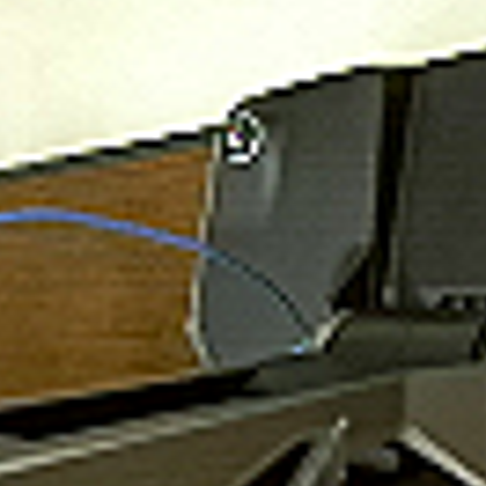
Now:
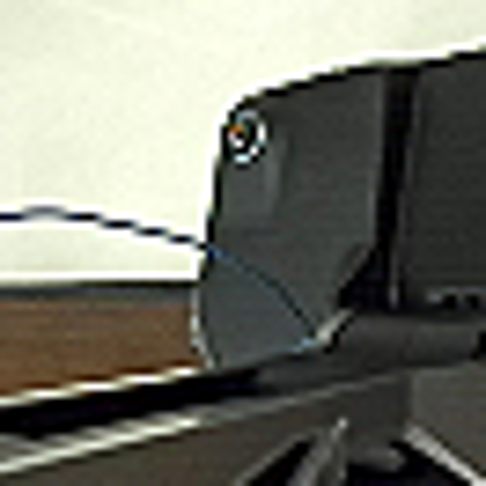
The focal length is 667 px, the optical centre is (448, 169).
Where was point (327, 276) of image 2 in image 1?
[326, 276]
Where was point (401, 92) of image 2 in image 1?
[399, 92]
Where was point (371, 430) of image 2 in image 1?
[370, 430]
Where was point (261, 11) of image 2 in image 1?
[262, 13]
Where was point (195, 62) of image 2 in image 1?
[196, 64]
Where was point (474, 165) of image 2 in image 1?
[472, 166]
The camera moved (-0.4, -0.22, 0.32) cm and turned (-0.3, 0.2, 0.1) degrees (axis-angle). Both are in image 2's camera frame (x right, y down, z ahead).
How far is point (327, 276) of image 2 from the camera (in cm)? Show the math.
In image 1: (326, 276)
Lens distortion: small
Without the rotation = (326, 276) rotated by (0.3, -0.2, -0.1) degrees = (324, 273)
Disparity in x = 324 - 327 = -3 px, too small to triangulate
Estimated depth ≈ 60.6 cm
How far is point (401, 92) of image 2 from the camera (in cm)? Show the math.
In image 1: (399, 92)
Lens distortion: small
Without the rotation = (399, 92) rotated by (0.3, -0.2, -0.1) degrees = (396, 89)
Disparity in x = 396 - 401 = -5 px, too small to triangulate
Estimated depth ≈ 64.2 cm
